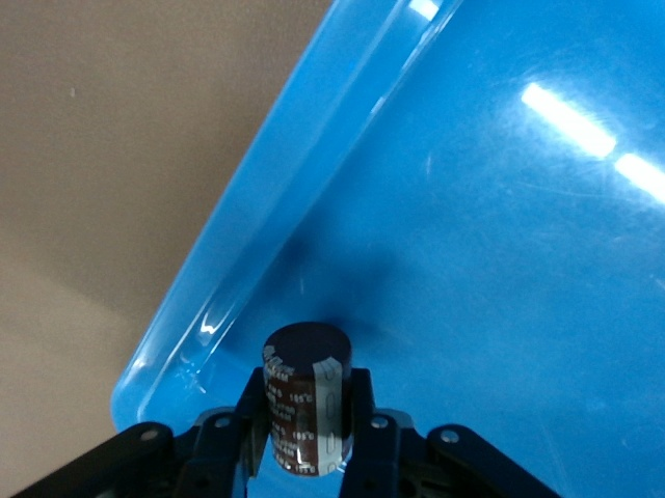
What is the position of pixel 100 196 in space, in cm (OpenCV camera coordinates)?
(-8.9, -2.2, 15.1)

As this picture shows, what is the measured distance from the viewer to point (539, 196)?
0.129 metres

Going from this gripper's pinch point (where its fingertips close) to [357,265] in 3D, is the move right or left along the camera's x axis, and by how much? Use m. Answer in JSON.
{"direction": "right", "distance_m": 0.018}

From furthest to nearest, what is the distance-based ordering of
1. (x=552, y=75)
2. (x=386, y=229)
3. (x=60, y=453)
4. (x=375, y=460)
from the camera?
(x=60, y=453)
(x=386, y=229)
(x=552, y=75)
(x=375, y=460)

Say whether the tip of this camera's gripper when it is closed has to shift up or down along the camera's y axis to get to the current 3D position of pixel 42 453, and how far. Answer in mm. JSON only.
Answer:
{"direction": "down", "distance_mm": 53}

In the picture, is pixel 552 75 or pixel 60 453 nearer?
pixel 552 75

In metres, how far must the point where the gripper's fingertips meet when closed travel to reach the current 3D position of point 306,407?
0.043

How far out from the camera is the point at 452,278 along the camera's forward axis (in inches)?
5.74

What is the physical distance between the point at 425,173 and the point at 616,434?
5.59 inches

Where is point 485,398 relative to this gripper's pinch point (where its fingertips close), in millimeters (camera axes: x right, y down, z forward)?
(74, -1, 5)

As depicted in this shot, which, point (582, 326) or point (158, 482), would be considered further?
point (582, 326)

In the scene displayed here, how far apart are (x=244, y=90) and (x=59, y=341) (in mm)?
150

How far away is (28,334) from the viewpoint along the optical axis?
18.8cm

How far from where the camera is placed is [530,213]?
0.431 ft

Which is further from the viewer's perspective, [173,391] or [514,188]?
[173,391]

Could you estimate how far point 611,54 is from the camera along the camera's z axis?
0.110 metres

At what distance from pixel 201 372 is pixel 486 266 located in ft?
0.414

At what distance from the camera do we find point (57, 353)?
0.191 meters

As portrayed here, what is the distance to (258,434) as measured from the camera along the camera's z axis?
0.130 meters

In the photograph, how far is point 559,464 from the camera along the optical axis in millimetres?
180

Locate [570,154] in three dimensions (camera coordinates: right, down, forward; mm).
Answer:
(72, -30, 122)

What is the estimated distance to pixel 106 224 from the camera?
0.156 metres

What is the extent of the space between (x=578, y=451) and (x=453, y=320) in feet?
0.297

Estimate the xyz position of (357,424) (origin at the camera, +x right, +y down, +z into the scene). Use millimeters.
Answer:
(7, 51, 119)

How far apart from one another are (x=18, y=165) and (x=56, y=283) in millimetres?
52

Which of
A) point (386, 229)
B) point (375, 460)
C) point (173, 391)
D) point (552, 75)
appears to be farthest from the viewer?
point (173, 391)

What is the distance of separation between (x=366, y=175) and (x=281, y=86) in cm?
3.9
